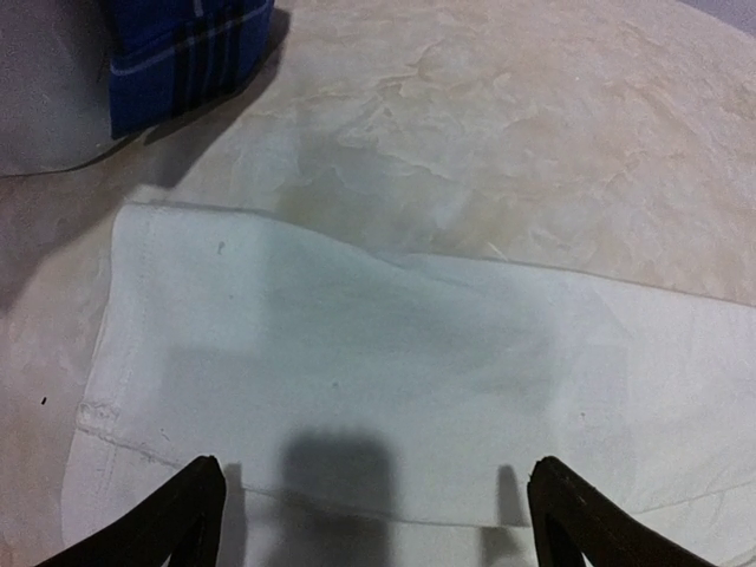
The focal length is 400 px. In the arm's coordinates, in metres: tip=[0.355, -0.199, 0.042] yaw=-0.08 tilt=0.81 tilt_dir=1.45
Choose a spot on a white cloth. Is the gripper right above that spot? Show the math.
White cloth: pixel (395, 389)
Spot straight below the gripper: (371, 470)
Offset right in the picture: about 0.008 m
Offset up in the picture: about 0.029 m
Picture right, in the arm's axes = (cos(yaw), sin(yaw)) = (cos(-0.08), sin(-0.08)) = (0.997, -0.080)
Picture up, in the arm's axes = (-sin(yaw), cos(yaw)) = (0.080, 0.997)
Move = offset right * picture right + offset up * picture up = 0.008 * (0.997, -0.080) + 0.029 * (0.080, 0.997) = (0.010, 0.028) m
New position = tip + move = (0.355, -0.199) + (0.010, 0.028) = (0.365, -0.171) m
Distance to move = sqrt(0.010^2 + 0.028^2) = 0.030 m
Lined up (within 0.02 m)? 0.030 >= 0.02, so no
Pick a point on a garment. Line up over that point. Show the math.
Garment: pixel (184, 53)
Spot straight below the gripper: (371, 470)
Offset right in the picture: about -0.077 m
Offset up in the picture: about 0.144 m
Picture right, in the arm's axes = (cos(yaw), sin(yaw)) = (cos(-0.08), sin(-0.08)) = (0.997, -0.080)
Picture up, in the arm's axes = (-sin(yaw), cos(yaw)) = (0.080, 0.997)
Move = offset right * picture right + offset up * picture up = -0.077 * (0.997, -0.080) + 0.144 * (0.080, 0.997) = (-0.065, 0.150) m
New position = tip + move = (0.355, -0.199) + (-0.065, 0.150) = (0.290, -0.049) m
Distance to move = sqrt((-0.065)^2 + 0.150^2) = 0.163 m
Lined up before moving (within 0.02 m)? 0.163 >= 0.02, so no
